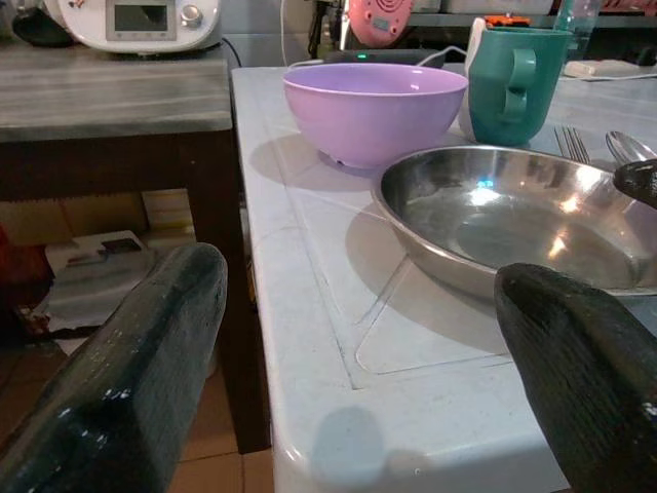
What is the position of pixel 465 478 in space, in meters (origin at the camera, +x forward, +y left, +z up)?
(0.138, -0.044, -0.078)

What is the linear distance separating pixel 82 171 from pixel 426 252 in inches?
17.61

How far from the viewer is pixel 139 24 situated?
29.09 inches

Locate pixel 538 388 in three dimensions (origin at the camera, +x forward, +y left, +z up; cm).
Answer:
(8.2, -4.0, -2.9)

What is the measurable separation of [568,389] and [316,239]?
0.182 metres

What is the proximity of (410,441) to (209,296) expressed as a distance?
0.296 ft

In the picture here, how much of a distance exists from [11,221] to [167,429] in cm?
112.5

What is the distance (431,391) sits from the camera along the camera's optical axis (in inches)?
6.11

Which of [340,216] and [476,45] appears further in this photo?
[476,45]

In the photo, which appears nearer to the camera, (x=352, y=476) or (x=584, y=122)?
(x=352, y=476)

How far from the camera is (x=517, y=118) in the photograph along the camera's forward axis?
1.128ft

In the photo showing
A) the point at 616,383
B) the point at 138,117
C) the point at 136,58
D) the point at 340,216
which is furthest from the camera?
the point at 136,58

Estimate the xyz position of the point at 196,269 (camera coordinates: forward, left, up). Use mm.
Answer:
(85, 28, -5)

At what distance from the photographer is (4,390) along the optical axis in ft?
3.254

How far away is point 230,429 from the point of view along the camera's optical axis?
3.008ft

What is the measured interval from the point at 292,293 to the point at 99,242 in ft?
3.051

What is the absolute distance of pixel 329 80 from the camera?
36.9 cm

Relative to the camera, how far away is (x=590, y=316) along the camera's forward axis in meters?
0.071

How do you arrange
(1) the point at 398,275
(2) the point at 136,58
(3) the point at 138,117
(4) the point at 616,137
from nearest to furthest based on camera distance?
(1) the point at 398,275, (4) the point at 616,137, (3) the point at 138,117, (2) the point at 136,58

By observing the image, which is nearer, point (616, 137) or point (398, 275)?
point (398, 275)

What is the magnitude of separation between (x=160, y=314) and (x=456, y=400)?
0.121m

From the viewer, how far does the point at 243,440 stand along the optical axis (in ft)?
2.807

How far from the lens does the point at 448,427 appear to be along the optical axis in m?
0.143
